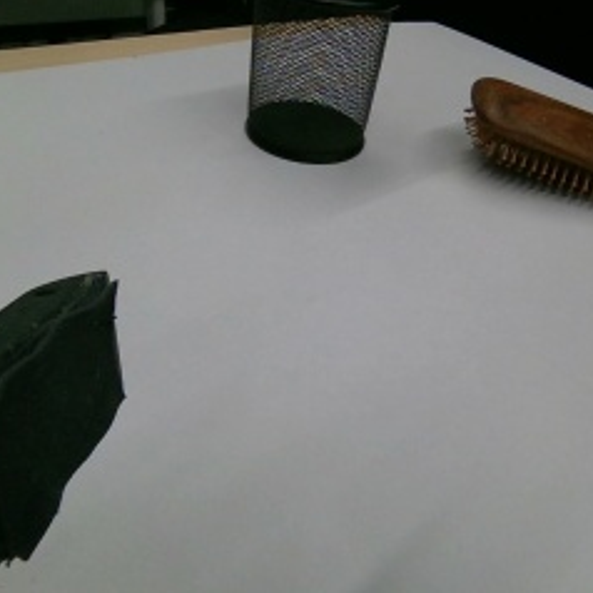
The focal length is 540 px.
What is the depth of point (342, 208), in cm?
31.9
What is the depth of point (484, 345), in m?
0.252
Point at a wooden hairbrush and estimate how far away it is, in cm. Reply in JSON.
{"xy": [566, 148], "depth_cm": 33.4}
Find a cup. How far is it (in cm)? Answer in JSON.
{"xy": [320, 33], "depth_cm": 29.9}
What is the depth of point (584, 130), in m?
0.346
